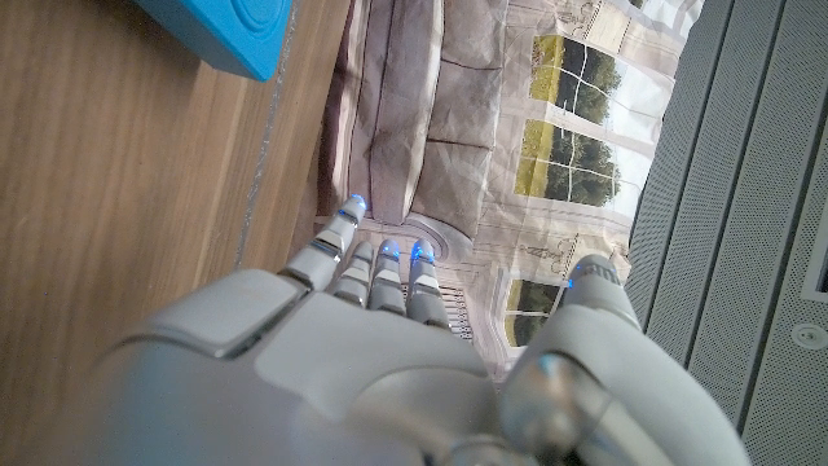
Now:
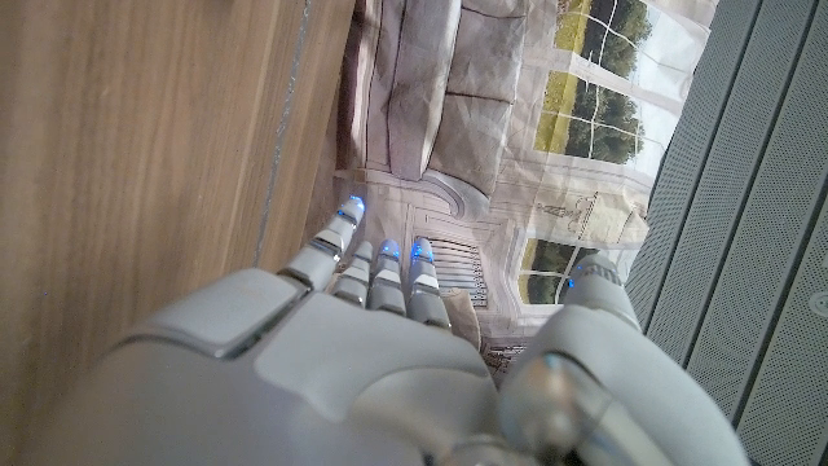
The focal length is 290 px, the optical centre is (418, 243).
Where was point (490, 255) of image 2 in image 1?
[475, 297]
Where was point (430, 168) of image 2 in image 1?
[412, 212]
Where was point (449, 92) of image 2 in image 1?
[430, 139]
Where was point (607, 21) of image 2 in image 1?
[578, 73]
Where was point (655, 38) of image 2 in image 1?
[624, 87]
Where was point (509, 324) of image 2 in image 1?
[495, 369]
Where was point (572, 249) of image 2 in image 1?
[556, 289]
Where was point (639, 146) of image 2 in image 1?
[616, 189]
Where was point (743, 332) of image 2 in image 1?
[731, 363]
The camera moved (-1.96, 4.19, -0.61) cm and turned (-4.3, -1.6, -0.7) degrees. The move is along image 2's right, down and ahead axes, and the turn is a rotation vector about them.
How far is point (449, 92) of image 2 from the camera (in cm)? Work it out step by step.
In image 1: (430, 139)
Lens distortion: small, but non-square pixels can throw off triangulation
Depth by eye ≈ 61.5 cm
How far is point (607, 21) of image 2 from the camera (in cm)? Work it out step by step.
In image 1: (578, 73)
Lens distortion: small, but non-square pixels can throw off triangulation
Depth by eye ≈ 61.6 cm
